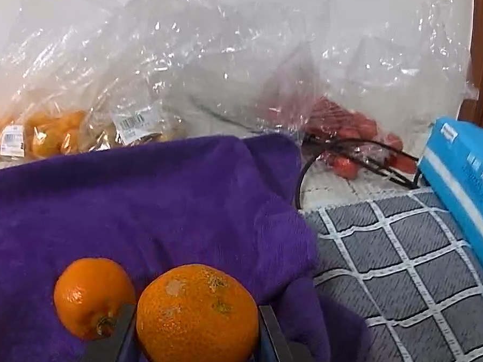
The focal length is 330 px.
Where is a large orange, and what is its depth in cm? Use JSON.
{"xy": [198, 330], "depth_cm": 9.2}
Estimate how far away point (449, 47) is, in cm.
23.9
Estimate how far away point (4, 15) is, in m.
0.318
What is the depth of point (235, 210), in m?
0.221
